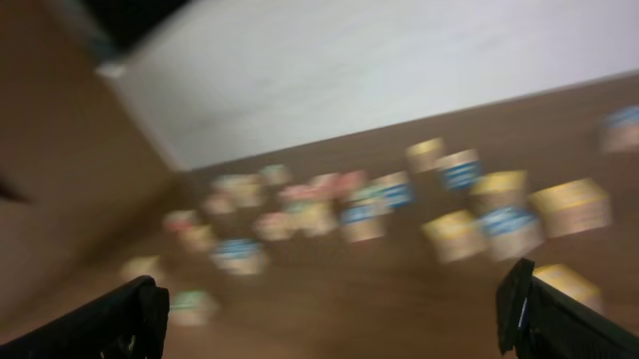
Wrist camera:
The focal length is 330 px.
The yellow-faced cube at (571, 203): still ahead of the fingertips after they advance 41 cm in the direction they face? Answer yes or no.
No.

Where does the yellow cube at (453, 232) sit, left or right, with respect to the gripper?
right

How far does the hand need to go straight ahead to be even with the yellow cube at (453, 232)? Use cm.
18.5

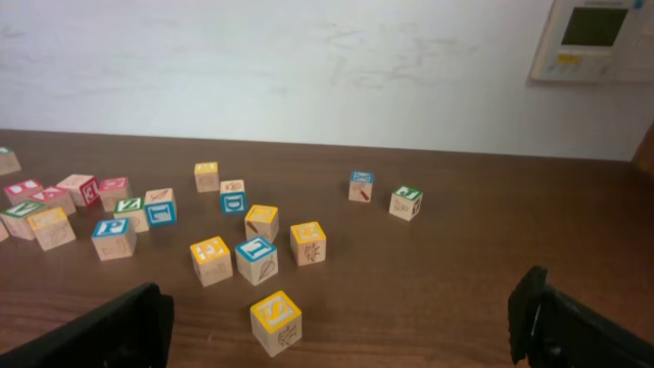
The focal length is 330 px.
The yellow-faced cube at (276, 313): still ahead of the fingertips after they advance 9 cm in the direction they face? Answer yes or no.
Yes.

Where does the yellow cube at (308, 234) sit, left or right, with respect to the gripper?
left

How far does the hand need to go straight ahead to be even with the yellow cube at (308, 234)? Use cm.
22.0

